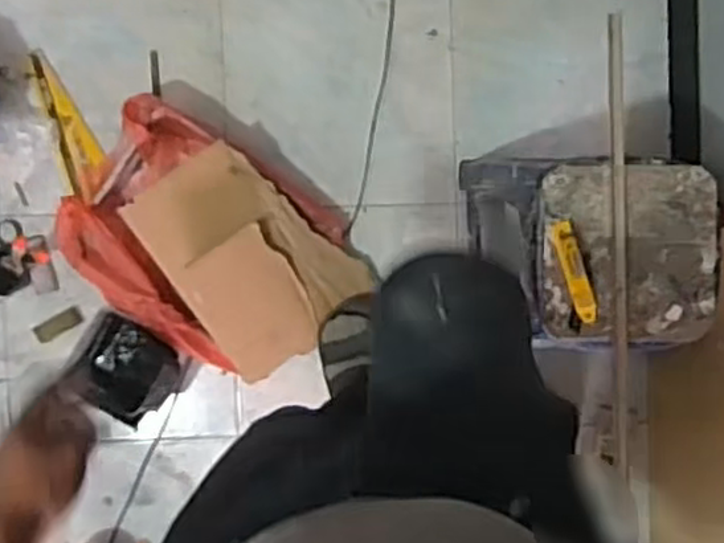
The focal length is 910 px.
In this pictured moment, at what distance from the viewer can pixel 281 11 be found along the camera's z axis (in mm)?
1657

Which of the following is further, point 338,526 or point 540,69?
point 540,69

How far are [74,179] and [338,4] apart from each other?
0.565 metres

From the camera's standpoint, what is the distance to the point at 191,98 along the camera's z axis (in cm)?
165.2

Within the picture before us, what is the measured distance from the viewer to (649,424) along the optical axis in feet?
5.448

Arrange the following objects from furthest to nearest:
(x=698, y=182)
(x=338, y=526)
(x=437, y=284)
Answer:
(x=698, y=182), (x=437, y=284), (x=338, y=526)

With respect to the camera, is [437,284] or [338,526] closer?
[338,526]

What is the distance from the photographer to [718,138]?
4.578ft

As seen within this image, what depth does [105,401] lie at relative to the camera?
5.007ft

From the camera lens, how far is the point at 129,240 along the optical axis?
1.552 meters

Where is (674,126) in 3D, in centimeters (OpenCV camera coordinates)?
(56.6, -26.1, 163.0)

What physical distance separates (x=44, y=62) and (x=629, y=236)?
1.101 meters

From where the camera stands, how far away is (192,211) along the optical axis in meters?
1.475

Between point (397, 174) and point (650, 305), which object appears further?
point (397, 174)

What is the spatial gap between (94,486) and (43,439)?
1023 mm

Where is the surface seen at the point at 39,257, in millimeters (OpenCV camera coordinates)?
(-562, -23, 1611)

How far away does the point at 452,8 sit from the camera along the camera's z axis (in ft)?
5.356

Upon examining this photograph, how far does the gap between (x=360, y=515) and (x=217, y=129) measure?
1.237m

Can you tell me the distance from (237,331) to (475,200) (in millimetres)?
463

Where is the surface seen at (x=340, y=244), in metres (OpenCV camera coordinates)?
(-0.035, -0.046, 1.587)

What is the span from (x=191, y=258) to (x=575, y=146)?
0.714 m

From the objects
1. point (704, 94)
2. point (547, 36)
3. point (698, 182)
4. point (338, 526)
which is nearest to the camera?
point (338, 526)

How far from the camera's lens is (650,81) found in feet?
5.368
